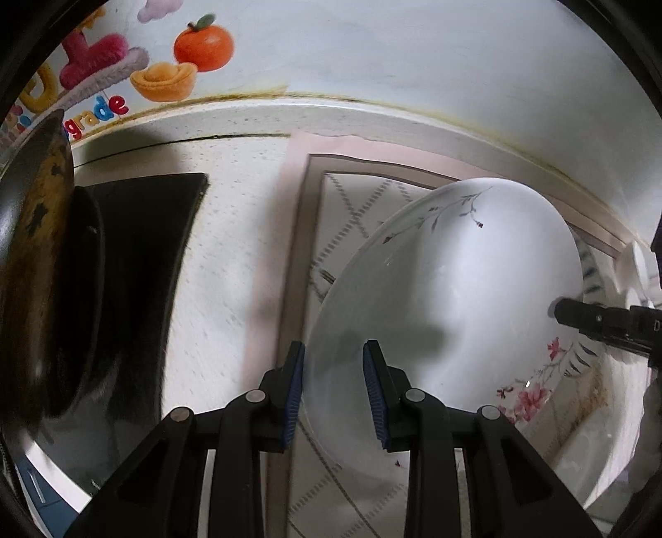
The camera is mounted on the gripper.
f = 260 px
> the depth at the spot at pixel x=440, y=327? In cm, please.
14.7
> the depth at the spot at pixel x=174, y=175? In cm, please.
21.9
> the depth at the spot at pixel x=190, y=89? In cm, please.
19.0
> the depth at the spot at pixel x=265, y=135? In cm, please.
23.9
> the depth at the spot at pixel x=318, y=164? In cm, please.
23.2
